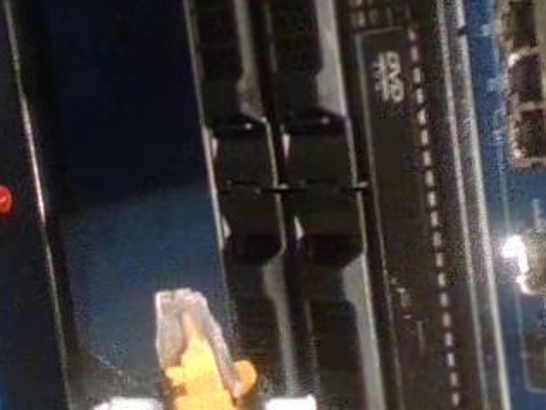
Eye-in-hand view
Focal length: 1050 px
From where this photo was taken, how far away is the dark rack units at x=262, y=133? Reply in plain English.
I'd estimate 308 mm.
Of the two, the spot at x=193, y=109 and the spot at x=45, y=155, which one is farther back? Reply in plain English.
The spot at x=45, y=155 is the farther one.
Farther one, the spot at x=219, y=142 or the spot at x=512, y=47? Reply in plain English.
I'd go with the spot at x=219, y=142.
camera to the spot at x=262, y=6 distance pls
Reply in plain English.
Depth: 296 mm.
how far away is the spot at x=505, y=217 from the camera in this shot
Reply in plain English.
Roughly 281 mm.
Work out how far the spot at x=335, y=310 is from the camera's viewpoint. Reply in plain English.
Roughly 301 mm.
